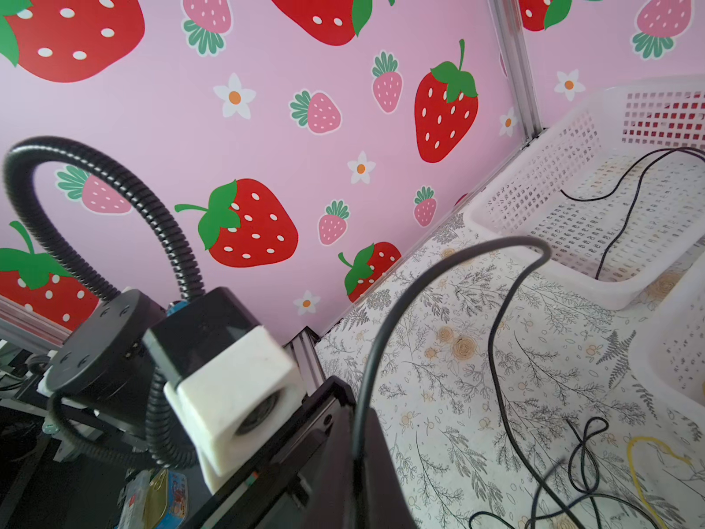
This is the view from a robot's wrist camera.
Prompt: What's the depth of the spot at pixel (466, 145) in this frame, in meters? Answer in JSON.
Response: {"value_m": 0.691}

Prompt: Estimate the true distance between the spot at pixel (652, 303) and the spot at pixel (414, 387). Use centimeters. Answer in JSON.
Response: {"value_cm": 33.0}

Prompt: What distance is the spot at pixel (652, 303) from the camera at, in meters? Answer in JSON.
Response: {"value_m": 0.366}

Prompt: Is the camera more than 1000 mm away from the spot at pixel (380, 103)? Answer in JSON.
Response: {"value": false}

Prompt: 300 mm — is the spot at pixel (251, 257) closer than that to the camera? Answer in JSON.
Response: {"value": false}

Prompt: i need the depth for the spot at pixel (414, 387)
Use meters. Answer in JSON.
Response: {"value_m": 0.481}

